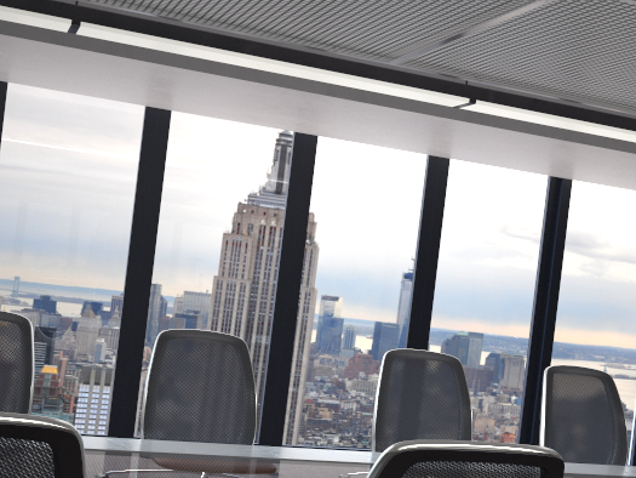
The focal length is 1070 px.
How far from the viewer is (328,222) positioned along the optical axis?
8.54m

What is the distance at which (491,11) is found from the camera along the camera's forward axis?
3302mm

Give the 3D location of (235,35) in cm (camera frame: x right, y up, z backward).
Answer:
(-47, 116, -631)

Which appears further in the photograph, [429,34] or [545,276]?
[545,276]

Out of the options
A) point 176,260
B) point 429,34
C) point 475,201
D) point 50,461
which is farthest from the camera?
point 475,201

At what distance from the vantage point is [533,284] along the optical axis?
9111 millimetres

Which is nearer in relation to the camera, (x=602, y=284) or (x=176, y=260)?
(x=176, y=260)

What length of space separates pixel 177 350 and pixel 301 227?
3940 mm

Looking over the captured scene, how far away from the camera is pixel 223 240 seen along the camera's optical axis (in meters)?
8.27

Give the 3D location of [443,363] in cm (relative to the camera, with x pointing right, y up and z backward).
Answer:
(60, -59, -508)

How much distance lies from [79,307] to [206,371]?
11.8 ft

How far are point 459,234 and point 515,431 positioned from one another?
177 cm

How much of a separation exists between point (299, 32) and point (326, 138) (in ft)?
15.1

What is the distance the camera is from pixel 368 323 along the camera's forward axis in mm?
8644

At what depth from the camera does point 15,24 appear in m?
5.93

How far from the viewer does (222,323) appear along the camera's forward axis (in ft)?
27.1

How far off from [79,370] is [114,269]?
0.78m

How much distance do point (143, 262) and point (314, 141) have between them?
163cm

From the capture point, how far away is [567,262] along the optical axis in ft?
30.0

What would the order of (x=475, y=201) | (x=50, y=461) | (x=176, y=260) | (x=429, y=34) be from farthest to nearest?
1. (x=475, y=201)
2. (x=176, y=260)
3. (x=429, y=34)
4. (x=50, y=461)

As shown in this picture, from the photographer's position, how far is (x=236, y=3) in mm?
3629

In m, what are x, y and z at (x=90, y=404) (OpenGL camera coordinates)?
(-1.66, -1.22, -7.96)

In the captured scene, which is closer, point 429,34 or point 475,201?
point 429,34
